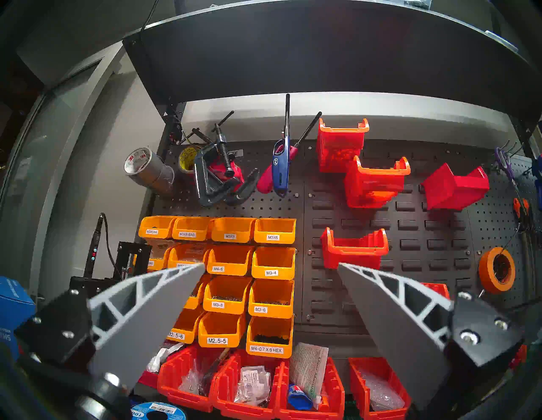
I want to know how far the spot at pixel (x=209, y=183) is from the camera. Approximately 45.3 cm.
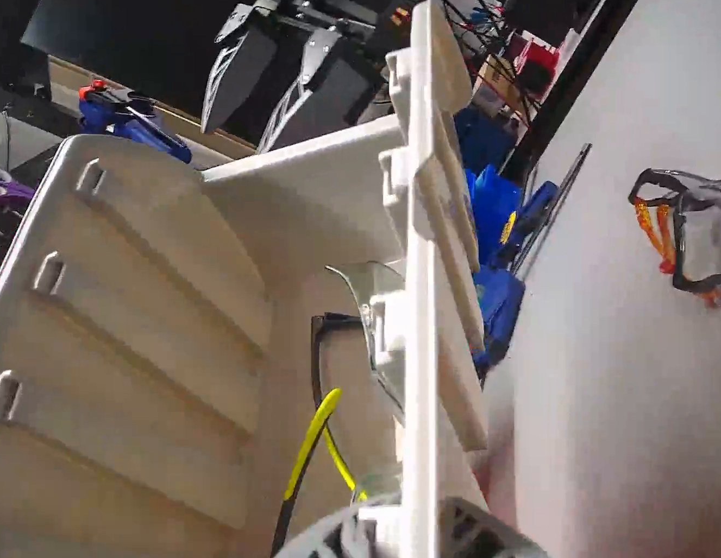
I want to know how far the spot at pixel (x=708, y=2) is from the camera. Approximately 49.2 cm.
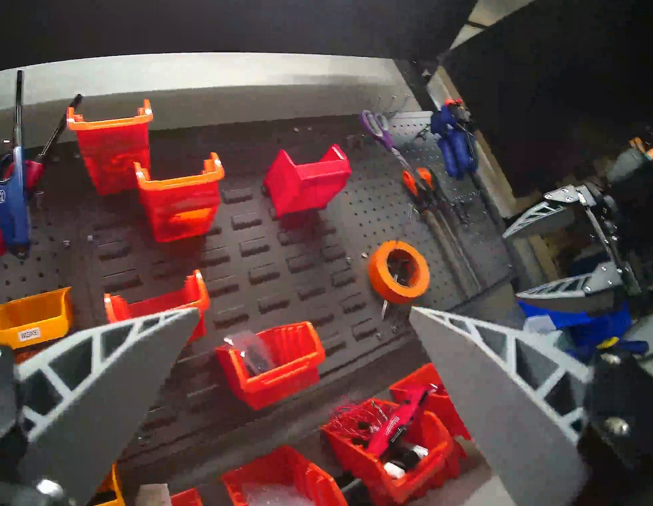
I want to know how far the spot at pixel (x=204, y=28) is from the camera. Approximately 55.8 cm.
